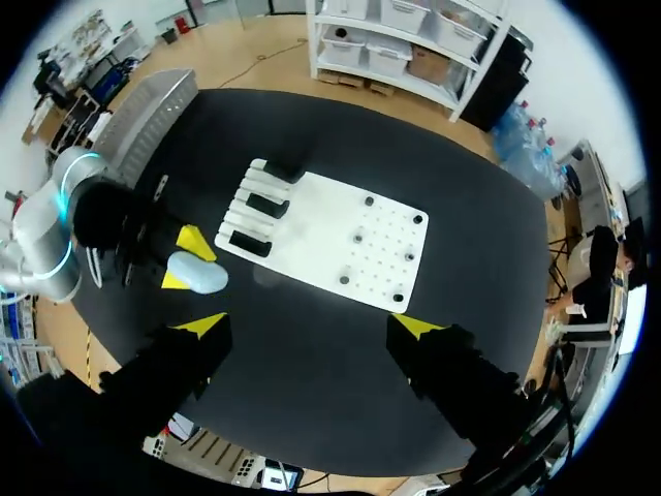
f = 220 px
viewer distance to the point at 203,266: 0.163 metres
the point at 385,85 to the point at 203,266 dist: 1.754 metres
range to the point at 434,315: 0.281 metres
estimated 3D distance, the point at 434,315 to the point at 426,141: 0.313 metres
